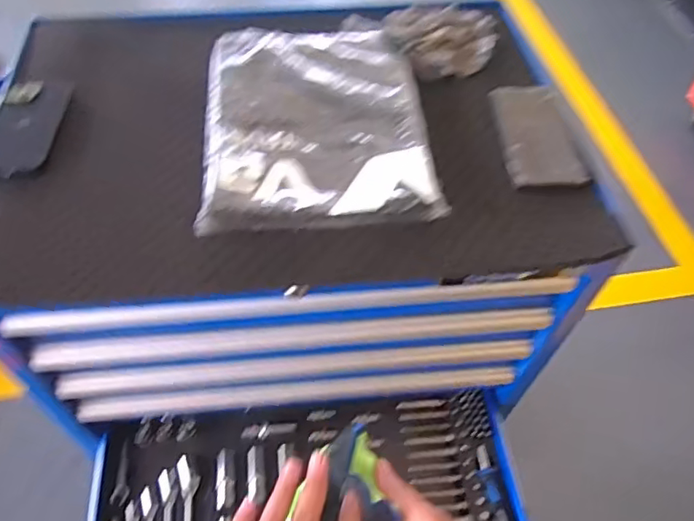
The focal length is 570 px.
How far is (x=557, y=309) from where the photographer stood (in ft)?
2.195

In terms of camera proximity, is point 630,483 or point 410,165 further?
point 630,483

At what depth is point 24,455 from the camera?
4.477ft

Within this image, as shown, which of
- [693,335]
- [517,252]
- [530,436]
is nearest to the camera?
[517,252]

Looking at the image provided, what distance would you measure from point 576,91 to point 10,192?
2.068m

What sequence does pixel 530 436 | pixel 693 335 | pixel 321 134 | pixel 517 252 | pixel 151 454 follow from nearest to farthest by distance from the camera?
1. pixel 517 252
2. pixel 321 134
3. pixel 151 454
4. pixel 693 335
5. pixel 530 436

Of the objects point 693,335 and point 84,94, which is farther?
point 693,335

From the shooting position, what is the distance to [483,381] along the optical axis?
835 mm

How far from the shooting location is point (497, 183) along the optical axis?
62.3cm

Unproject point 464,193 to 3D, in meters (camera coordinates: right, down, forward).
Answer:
(0.124, -0.071, 0.609)

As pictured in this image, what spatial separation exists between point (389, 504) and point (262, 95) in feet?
1.562

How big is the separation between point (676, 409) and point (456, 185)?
157.3 cm

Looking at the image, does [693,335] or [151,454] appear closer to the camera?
[151,454]

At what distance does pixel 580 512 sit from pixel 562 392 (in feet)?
1.257

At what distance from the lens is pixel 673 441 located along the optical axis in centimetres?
177.2

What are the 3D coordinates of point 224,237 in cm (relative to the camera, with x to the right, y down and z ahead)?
(-12.3, -2.3, 56.3)

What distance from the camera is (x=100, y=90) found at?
2.214ft

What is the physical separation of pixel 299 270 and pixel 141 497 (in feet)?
1.526

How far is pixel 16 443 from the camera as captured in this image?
135.6 centimetres

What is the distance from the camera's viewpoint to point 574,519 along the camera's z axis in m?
1.857

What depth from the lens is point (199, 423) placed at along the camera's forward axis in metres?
0.840

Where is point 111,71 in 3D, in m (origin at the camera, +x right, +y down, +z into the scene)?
(-0.291, -0.233, 0.689)

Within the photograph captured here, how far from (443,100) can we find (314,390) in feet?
1.503
